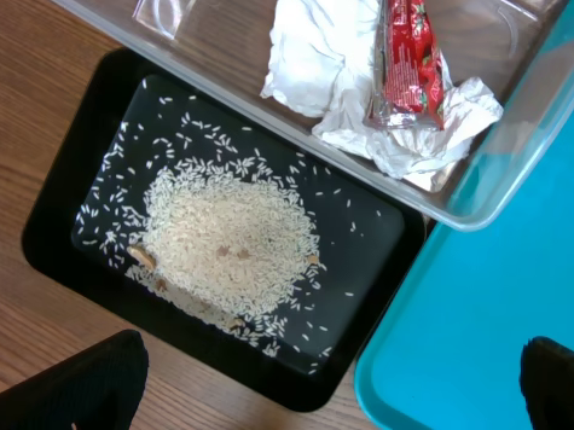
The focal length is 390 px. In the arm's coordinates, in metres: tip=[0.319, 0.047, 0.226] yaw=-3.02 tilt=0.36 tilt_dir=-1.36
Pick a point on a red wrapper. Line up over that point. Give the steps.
Red wrapper: at (409, 96)
Going straight down, the gripper lands at: (344, 228)
Offset right in the image ≈ 0.042 m
Offset up in the image ≈ 0.096 m
Image right, in the arm's axes = (cos(yaw), sin(yaw)) = (cos(-3.02), sin(-3.02)) = (-0.993, -0.121)
Image up, in the arm's axes = (-sin(yaw), cos(yaw)) = (0.121, -0.993)
Move = offset right × image right + offset up × image up = 0.042 × (-0.993, -0.121) + 0.096 × (0.121, -0.993) = (-0.030, -0.100) m
Target = tip + move = (0.319, 0.047) + (-0.030, -0.100) = (0.289, -0.053) m
Length of the move = √((-0.030)² + (-0.100)²) = 0.104 m
Lined up before the move (within 0.02 m)? 0.104 ≥ 0.02, so no
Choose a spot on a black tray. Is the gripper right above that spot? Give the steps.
Black tray: at (284, 383)
Going straight down, the gripper lands at: (344, 228)
Offset right in the image ≈ -0.049 m
Offset up in the image ≈ -0.133 m
Image right, in the arm's axes = (cos(yaw), sin(yaw)) = (cos(-3.02), sin(-3.02)) = (-0.993, -0.121)
Image up, in the arm's axes = (-sin(yaw), cos(yaw)) = (0.121, -0.993)
Move = offset right × image right + offset up × image up = -0.049 × (-0.993, -0.121) + (-0.133) × (0.121, -0.993) = (0.033, 0.138) m
Target = tip + move = (0.319, 0.047) + (0.033, 0.138) = (0.352, 0.185) m
Length of the move = √(0.033² + 0.138²) = 0.142 m
Lined up (within 0.02 m)? 0.142 ≥ 0.02, so no
